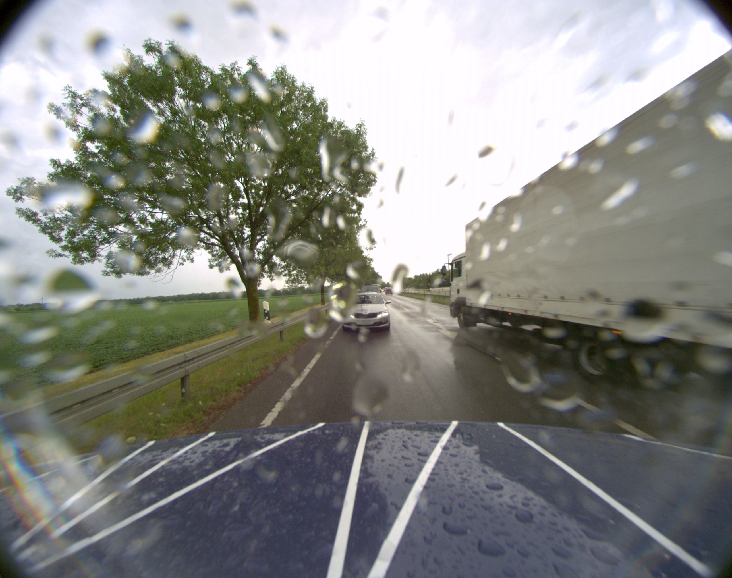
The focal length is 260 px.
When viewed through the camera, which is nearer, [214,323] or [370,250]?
[214,323]

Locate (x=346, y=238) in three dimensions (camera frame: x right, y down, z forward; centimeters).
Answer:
(-102, -276, 1430)

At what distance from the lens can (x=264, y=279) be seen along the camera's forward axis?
1932cm

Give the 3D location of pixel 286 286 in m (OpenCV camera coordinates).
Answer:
(-9.63, -0.36, 31.69)

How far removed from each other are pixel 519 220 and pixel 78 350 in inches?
886

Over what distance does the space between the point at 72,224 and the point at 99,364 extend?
20.7 ft

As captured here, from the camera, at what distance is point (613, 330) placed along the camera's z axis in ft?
10.3

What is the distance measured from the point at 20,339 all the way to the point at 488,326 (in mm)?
35952

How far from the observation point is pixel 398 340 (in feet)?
26.2

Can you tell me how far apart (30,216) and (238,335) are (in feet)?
34.2

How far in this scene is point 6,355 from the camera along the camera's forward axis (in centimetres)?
1463

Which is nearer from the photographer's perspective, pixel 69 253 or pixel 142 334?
pixel 69 253

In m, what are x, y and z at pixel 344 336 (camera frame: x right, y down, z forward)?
(-0.73, 1.68, 9.15)

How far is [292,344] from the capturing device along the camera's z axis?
7576 millimetres

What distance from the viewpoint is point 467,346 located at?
6.84 metres

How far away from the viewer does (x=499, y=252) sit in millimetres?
5809

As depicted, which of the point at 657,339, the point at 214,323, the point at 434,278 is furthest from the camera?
the point at 434,278

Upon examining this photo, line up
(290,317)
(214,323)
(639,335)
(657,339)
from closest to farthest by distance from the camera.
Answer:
(657,339), (639,335), (214,323), (290,317)

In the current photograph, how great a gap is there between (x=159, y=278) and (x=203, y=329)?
9533 millimetres

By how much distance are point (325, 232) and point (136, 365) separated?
39.8 feet

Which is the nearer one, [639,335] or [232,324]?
[639,335]

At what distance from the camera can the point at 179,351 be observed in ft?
43.6

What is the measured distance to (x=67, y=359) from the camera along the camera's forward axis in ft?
41.7
